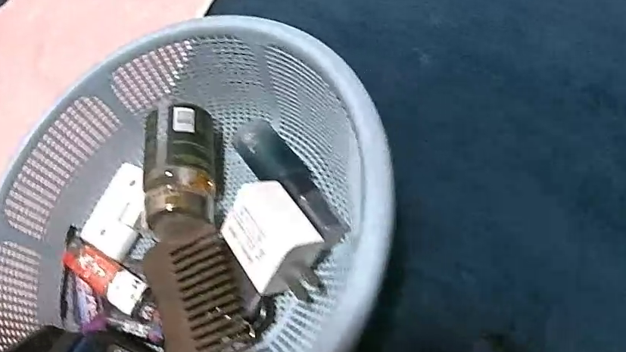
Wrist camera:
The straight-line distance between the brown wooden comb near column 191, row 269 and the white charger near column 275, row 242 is 5.4 cm.
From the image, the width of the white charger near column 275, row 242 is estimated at 4.3 cm.
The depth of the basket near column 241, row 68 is 27.0 cm.
